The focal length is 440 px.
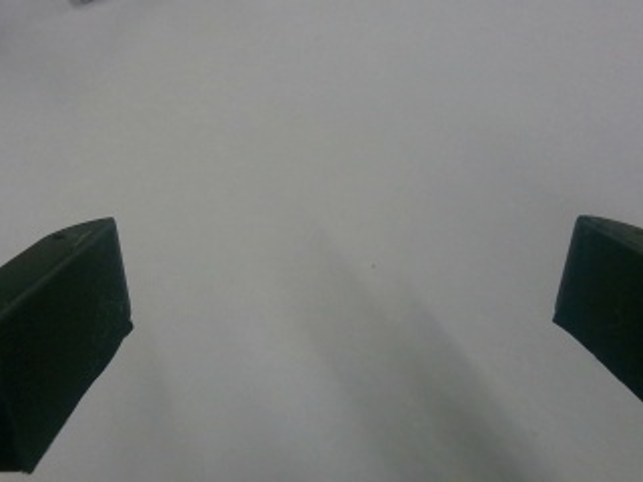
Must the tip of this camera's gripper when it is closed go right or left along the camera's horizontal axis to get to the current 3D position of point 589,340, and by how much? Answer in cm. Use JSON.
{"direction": "right", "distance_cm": 4.5}

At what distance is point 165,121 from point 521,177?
16.3 cm

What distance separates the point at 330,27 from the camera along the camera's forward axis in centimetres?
23.2

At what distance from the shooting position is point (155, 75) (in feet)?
0.752

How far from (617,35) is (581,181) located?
0.293 feet

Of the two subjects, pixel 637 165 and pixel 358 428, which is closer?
pixel 358 428

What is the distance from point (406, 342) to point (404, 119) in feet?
0.329

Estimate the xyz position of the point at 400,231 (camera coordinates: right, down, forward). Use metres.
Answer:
(0.030, -0.003, 0.167)

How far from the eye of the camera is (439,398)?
0.450ft

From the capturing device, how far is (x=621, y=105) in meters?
0.185

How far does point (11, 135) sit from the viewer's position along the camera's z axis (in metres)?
0.220

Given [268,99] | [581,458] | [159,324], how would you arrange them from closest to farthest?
[581,458], [159,324], [268,99]

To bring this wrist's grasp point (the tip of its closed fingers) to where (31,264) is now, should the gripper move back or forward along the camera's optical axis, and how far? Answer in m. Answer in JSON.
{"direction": "back", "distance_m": 0.044}

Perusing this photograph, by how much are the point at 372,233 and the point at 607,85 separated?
0.125 meters

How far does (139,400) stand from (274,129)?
4.93 inches

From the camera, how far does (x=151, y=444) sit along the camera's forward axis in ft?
0.458

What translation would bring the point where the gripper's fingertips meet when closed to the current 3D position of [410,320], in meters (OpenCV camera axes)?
(0.024, 0.021, 0.038)

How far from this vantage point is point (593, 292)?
8.2 centimetres

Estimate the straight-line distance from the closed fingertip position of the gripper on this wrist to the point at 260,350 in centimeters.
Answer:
5.7

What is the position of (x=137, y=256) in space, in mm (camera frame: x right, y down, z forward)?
(-75, 6, 175)

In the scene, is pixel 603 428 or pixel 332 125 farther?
pixel 332 125

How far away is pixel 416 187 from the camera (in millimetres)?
176

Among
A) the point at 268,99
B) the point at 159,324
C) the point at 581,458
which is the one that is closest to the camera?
the point at 581,458

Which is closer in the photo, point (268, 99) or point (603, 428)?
point (603, 428)

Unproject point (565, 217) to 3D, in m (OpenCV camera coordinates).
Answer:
(0.090, -0.008, 0.162)

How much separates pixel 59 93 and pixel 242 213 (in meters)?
0.139

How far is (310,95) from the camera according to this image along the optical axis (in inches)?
8.23
